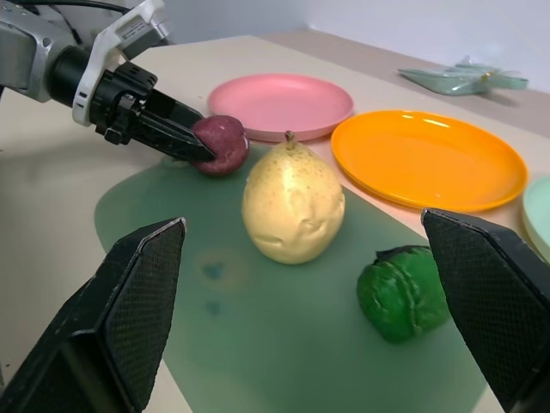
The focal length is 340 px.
farther one between the point at (x=500, y=291) and the point at (x=115, y=215): The point at (x=115, y=215).
the point at (x=408, y=213) / the point at (x=364, y=163) distance: 0.08 m.
the point at (x=471, y=70) compared to the point at (x=494, y=131), nearer: The point at (x=494, y=131).
the point at (x=408, y=213) or the point at (x=364, y=163) in front: The point at (x=408, y=213).
lens-to-point at (x=144, y=190) distance: 0.32 m.
range the point at (x=494, y=131) to the point at (x=115, y=215): 0.47 m.
